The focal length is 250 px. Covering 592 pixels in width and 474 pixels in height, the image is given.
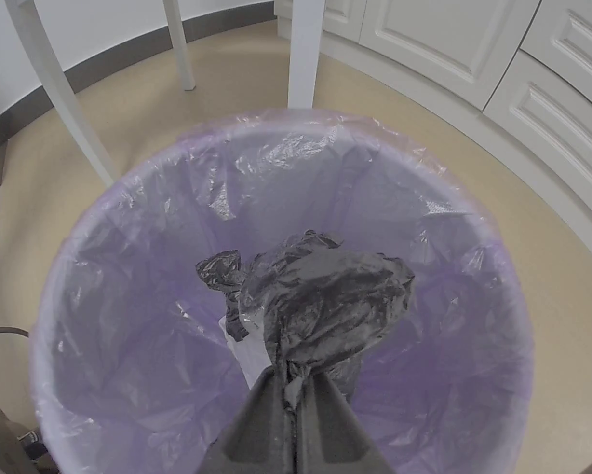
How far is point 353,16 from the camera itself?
565mm

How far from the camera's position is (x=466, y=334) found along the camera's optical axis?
0.115m

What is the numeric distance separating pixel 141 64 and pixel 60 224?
2.268 feet

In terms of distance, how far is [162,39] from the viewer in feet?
2.335

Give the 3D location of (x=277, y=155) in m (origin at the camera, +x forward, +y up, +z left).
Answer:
(0.148, 0.050, 0.011)

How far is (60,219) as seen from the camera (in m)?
0.371

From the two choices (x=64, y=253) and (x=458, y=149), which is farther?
(x=458, y=149)

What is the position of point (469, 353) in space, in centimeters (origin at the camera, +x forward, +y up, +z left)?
(11.0, -6.1, -9.2)

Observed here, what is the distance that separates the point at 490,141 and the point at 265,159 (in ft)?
2.201

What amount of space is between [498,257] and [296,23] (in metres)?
0.223

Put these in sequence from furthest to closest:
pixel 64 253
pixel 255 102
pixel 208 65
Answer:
pixel 208 65 → pixel 255 102 → pixel 64 253

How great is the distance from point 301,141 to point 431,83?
646mm

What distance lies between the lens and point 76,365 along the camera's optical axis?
0.081 meters

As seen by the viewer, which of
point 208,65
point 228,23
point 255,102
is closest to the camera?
point 255,102

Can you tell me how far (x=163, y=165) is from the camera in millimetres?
126

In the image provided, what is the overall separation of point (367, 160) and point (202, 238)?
0.380 feet

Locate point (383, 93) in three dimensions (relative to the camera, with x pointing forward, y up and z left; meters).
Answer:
(0.634, 0.407, -0.253)

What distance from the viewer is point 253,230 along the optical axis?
175mm

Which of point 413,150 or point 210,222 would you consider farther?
point 210,222

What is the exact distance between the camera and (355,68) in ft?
2.291

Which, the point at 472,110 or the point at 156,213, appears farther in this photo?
the point at 472,110

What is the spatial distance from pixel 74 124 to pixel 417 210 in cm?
44.2

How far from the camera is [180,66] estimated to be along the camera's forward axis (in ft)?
1.741
